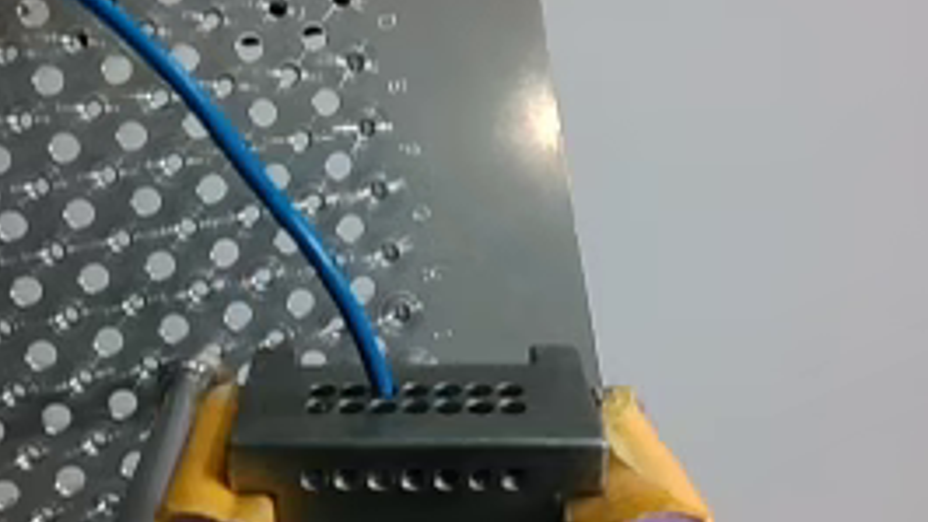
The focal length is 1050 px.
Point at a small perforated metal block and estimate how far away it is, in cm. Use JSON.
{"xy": [460, 457], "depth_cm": 11.4}
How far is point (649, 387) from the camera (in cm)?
36.6
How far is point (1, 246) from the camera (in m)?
0.318
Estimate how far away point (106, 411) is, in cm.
32.7
